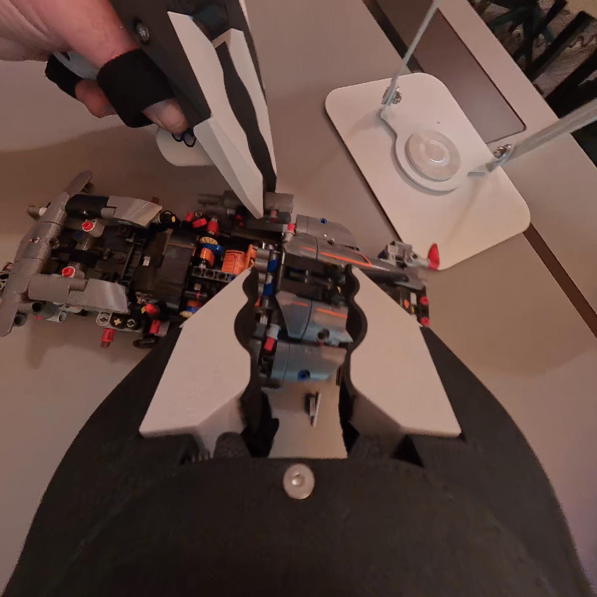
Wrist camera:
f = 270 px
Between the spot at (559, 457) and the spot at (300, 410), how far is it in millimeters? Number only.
228
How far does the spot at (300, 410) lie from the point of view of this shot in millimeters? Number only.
203
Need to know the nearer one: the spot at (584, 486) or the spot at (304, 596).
spot at (304, 596)
